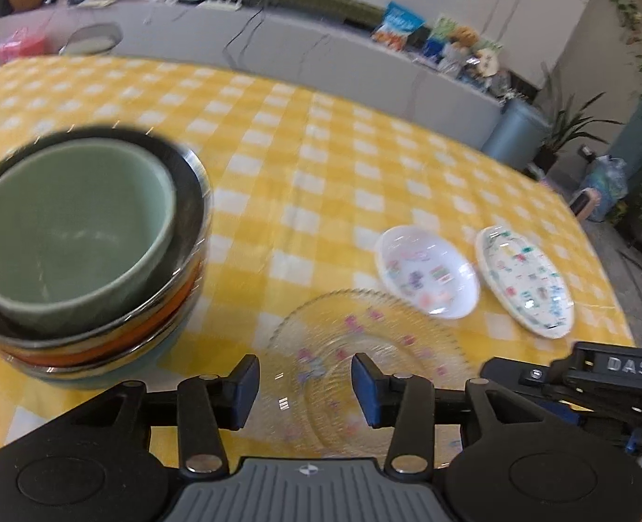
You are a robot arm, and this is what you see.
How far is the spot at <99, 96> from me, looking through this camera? ~34.4 centimetres
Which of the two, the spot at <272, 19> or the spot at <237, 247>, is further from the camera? the spot at <272, 19>
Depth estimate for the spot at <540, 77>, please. ~150.8 centimetres
